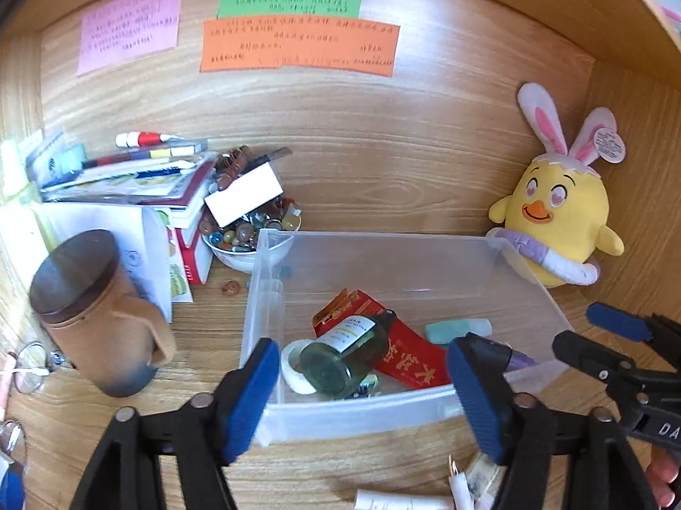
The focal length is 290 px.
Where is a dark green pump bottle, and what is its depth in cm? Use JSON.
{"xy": [336, 362], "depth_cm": 16.6}
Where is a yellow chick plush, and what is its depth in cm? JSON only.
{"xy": [554, 214], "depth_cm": 29.0}
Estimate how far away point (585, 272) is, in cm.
27.0
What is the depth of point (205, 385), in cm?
20.1
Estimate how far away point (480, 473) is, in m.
0.162
